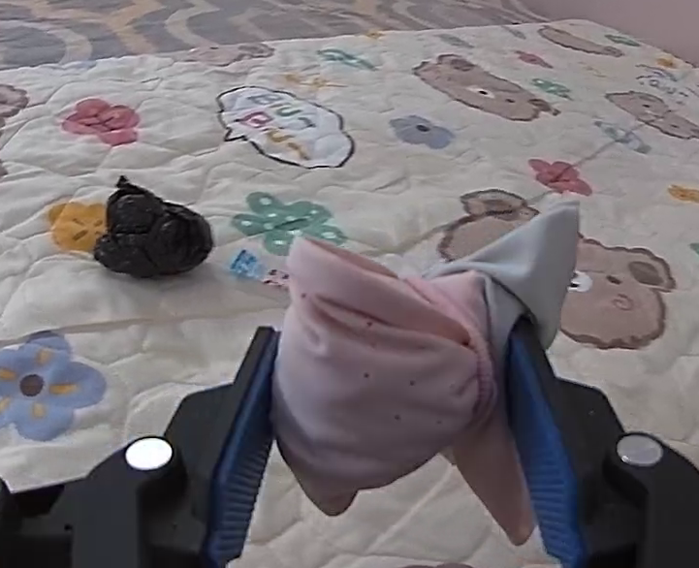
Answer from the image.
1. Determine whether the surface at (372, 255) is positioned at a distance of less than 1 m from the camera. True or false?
True.
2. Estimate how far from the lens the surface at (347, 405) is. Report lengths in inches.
3.7 in or so.
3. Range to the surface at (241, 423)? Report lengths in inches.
It's roughly 3.6 in from the lens.
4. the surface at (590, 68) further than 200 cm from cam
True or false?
False.
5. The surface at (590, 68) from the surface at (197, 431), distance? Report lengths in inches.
Somewhere around 52.6 in.
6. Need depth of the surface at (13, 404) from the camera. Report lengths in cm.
Close to 29.0 cm.
